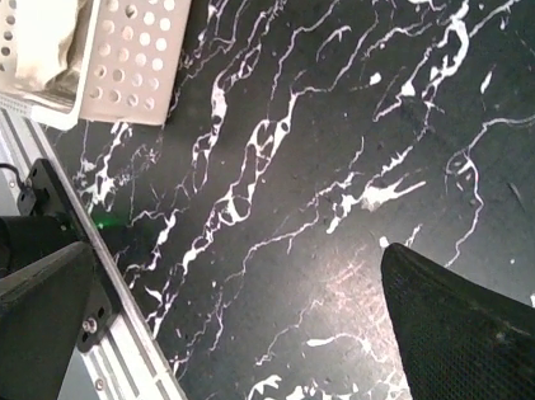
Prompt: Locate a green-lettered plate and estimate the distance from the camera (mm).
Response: I can't tell, because I don't see any green-lettered plate.

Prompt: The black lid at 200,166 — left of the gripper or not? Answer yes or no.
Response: No black lid in view, so I can't say.

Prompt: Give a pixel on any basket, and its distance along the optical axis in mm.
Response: 137,4, 344 millimetres

